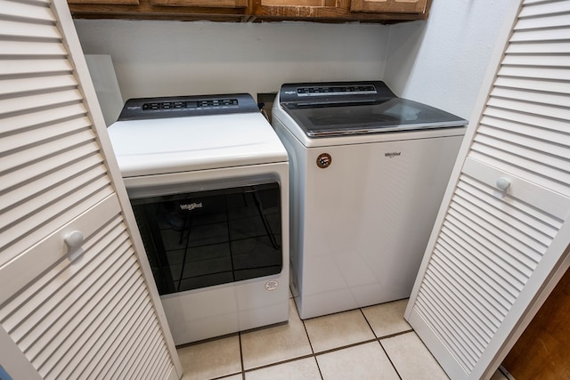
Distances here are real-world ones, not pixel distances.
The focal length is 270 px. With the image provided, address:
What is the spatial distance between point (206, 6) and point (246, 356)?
5.11ft

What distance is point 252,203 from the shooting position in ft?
3.30

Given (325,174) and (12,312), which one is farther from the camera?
(325,174)

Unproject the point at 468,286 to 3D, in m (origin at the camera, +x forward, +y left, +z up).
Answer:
(1.01, -0.68, -0.36)

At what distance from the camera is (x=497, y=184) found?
835mm

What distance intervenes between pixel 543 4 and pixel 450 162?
1.97 ft

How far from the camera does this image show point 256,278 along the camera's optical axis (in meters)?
1.19

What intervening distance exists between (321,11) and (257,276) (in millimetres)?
1202

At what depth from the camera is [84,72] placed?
2.10 feet

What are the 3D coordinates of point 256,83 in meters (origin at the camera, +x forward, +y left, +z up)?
(1.62, 0.17, 0.63)

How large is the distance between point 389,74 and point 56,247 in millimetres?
1820

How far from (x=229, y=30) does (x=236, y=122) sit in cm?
58

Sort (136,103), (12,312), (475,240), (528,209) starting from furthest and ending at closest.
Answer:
(136,103), (475,240), (528,209), (12,312)

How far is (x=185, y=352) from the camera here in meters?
1.32

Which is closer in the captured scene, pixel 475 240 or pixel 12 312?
pixel 12 312

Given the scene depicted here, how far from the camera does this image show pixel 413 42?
1.48 meters

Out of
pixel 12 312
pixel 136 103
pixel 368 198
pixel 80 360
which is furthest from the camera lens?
pixel 136 103

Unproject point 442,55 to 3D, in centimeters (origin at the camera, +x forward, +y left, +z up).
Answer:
(131, -76, 65)

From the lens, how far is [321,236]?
1.19 meters

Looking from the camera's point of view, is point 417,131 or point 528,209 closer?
point 528,209

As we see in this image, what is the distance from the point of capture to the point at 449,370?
1188 millimetres

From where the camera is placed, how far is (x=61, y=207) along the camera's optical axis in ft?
1.96

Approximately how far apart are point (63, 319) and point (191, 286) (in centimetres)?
55
